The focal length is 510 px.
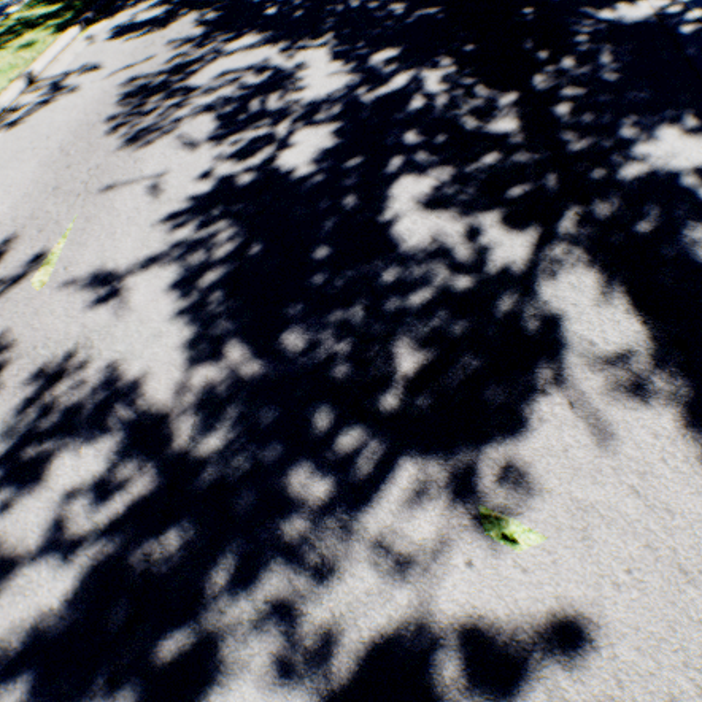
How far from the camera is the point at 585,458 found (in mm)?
3019

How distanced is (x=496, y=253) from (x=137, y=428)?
9.72 ft

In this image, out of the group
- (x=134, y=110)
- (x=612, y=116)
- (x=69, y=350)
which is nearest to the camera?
(x=69, y=350)

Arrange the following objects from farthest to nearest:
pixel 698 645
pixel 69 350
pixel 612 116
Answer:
pixel 612 116
pixel 69 350
pixel 698 645

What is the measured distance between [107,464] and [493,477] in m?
2.43

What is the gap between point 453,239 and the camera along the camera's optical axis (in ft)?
13.6

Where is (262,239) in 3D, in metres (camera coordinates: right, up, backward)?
(-0.80, 1.02, -4.46)

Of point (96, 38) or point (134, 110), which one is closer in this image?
point (134, 110)

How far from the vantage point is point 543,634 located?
2.56 metres

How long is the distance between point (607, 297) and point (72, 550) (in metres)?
3.82

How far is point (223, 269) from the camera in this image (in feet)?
14.1

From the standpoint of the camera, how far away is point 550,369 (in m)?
3.37

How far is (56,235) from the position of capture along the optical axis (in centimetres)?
492

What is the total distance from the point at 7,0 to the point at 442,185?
11500 millimetres

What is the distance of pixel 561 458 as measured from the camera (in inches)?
120

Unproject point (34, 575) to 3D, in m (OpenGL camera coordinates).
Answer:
(-1.84, -1.29, -2.98)

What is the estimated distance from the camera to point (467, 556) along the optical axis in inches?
110

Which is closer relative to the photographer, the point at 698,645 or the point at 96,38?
the point at 698,645

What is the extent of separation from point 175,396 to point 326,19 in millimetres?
6510

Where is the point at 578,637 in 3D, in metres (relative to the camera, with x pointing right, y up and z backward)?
(1.05, -1.32, -2.54)

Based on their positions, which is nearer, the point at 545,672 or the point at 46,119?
the point at 545,672

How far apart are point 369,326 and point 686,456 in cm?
205

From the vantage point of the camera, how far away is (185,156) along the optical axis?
18.0 ft
